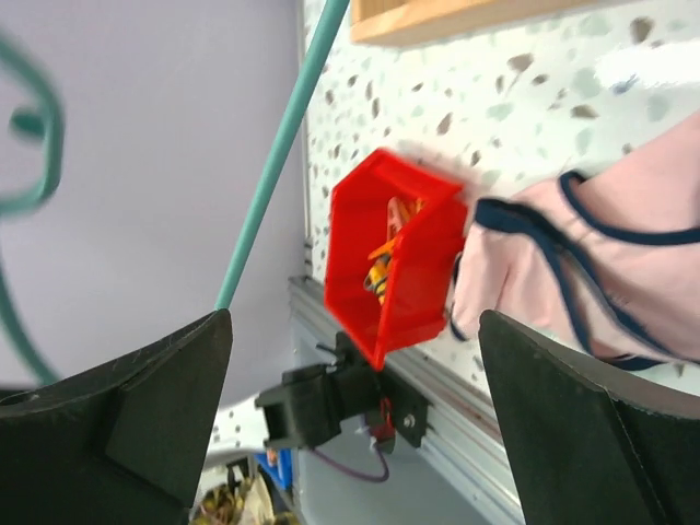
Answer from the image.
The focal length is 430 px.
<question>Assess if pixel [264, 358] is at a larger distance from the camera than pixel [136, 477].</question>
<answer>Yes.</answer>
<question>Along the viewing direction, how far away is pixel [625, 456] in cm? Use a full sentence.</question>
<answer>Pixel [625, 456] sits 6.8 cm from the camera.</answer>
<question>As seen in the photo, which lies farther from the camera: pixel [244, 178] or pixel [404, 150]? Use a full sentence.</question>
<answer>Of pixel [244, 178] and pixel [404, 150], the more remote from the camera is pixel [244, 178].</answer>
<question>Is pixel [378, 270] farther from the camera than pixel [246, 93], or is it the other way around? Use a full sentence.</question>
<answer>Of pixel [378, 270] and pixel [246, 93], the more distant from the viewpoint is pixel [246, 93].</answer>
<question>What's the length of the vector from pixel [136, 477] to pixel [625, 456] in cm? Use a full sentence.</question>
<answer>The 3D distance between pixel [136, 477] and pixel [625, 456] comes to 9.0 cm.</answer>
